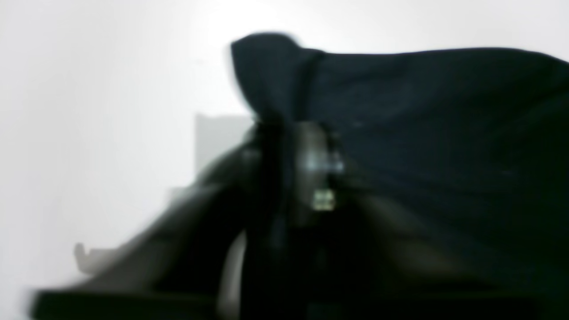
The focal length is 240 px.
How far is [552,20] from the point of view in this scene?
127mm

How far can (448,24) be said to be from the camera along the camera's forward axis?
0.13 meters

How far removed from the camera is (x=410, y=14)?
0.13 m

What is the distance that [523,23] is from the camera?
127 millimetres

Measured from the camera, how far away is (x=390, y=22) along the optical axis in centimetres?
12.7
